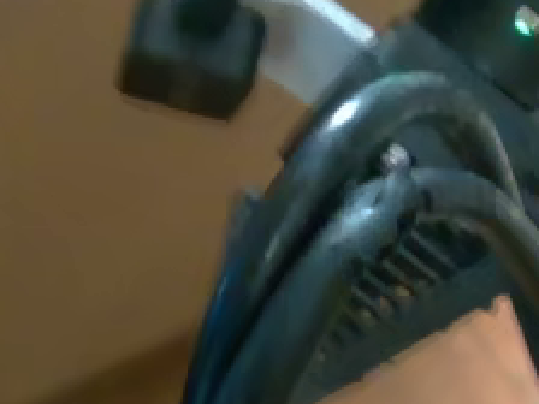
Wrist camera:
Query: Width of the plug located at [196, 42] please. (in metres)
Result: 0.038 m
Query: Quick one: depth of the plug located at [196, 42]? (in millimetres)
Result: 230 mm
